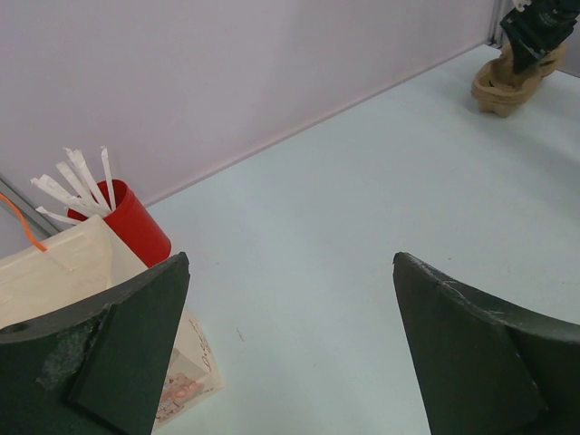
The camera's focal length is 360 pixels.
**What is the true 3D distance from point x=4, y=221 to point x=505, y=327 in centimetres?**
78.3 cm.

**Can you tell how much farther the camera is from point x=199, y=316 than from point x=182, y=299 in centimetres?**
41.6 cm.

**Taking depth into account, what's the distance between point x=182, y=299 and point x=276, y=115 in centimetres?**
70.5 cm.

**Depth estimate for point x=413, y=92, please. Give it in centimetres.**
83.3 cm.

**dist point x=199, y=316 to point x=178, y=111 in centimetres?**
40.1 cm.

